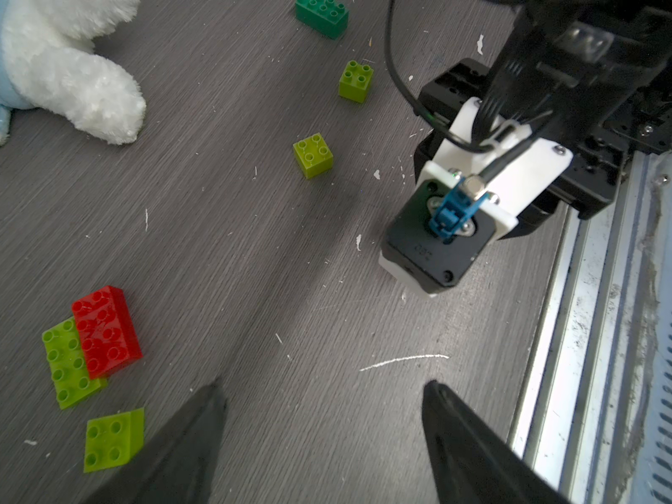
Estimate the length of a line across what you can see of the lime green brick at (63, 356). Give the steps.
Actual size ≈ 6.4 cm
Edges: (48, 329), (85, 397)
Apparent size = √((85 - 48)² + (397 - 329)²) = 77 px
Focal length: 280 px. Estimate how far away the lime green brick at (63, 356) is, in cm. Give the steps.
Distance from the camera = focal length × actual size / apparent size = 280 × 6.4 / 77 = 23.3 cm
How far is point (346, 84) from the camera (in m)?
0.318
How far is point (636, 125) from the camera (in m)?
0.317
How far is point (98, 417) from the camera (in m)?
0.228
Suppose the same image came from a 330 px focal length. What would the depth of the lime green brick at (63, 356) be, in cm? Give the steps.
Distance from the camera = focal length × actual size / apparent size = 330 × 6.4 / 77 = 27.4 cm
